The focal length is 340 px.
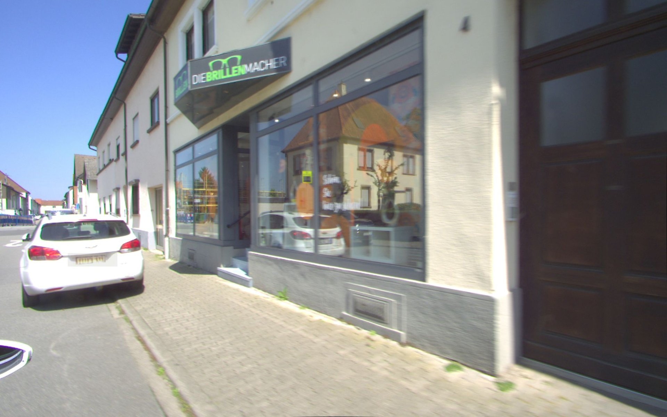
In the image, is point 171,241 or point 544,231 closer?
point 544,231

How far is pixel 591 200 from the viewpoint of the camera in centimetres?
269

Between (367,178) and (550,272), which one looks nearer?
(550,272)

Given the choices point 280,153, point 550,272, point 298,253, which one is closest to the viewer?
point 550,272

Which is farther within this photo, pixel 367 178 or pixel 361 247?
pixel 367 178

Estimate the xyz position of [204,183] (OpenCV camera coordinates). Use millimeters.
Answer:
(-3877, -911, 10248)

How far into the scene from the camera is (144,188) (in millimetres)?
14335

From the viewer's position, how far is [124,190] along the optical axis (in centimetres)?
1870

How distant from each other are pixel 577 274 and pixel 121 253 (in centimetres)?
650

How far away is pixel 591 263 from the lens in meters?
2.68

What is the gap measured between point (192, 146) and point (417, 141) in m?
7.09

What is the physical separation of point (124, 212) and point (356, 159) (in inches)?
711

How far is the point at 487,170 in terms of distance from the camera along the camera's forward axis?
9.52 feet

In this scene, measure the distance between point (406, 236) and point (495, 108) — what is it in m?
1.77

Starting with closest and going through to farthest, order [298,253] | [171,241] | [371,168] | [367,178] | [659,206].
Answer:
[659,206]
[371,168]
[367,178]
[298,253]
[171,241]

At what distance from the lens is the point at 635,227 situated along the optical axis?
249 centimetres

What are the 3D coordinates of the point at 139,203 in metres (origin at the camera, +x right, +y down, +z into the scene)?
(-8.46, -0.46, 14.84)

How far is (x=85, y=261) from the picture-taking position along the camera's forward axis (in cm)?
580

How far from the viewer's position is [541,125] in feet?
9.60

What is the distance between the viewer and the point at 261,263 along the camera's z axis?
6011 millimetres

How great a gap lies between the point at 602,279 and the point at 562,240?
15.1 inches

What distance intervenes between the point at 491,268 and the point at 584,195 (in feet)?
2.97

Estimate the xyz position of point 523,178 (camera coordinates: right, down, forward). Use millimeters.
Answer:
(1680, -313, 3023)
